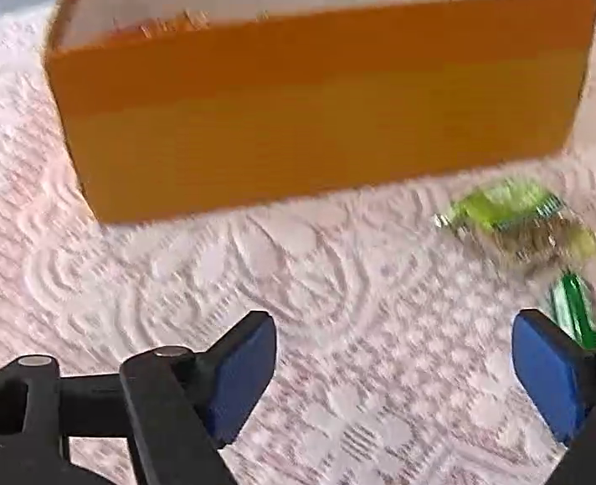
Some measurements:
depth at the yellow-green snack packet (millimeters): 295
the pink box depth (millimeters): no pink box in view
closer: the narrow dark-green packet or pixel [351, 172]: narrow dark-green packet
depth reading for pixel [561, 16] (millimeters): 298
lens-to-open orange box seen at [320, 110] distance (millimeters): 318
